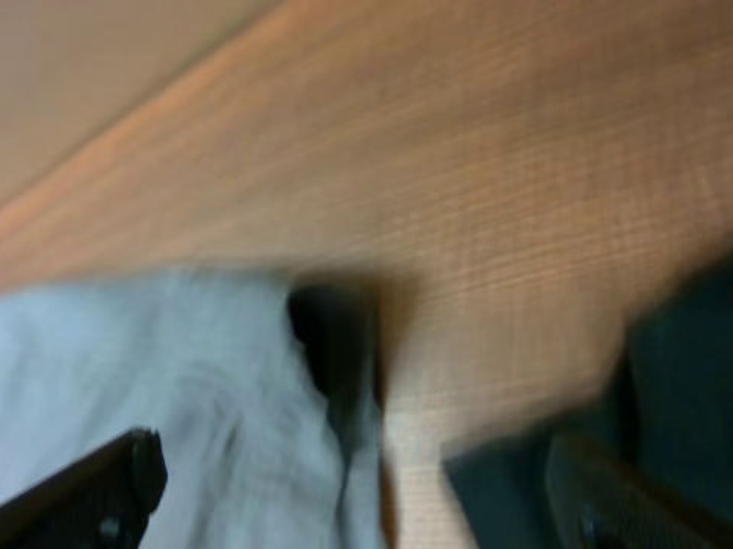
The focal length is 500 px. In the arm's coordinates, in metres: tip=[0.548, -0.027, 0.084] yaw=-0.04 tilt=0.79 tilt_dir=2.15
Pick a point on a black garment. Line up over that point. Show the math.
Black garment: pixel (721, 410)
Going straight down, the gripper lands at: (488, 415)
Error right in the image ≈ 0.066 m
Error up in the image ≈ 0.007 m
Image right, in the arm's axes = (cos(yaw), sin(yaw)) = (cos(-0.04), sin(-0.04)) = (0.999, -0.040)
Image up, in the arm's axes = (-sin(yaw), cos(yaw)) = (0.040, 0.999)
Move = error right · image right + error up · image up = 0.066 · (0.999, -0.040) + 0.007 · (0.040, 0.999) = (0.066, 0.004) m
Goal = tip + move = (0.548, -0.027) + (0.066, 0.004) = (0.614, -0.023) m
Distance to move = √(0.066² + 0.004²) = 0.066 m
Already lined up (within 0.02 m)? 0.066 ≥ 0.02, so no
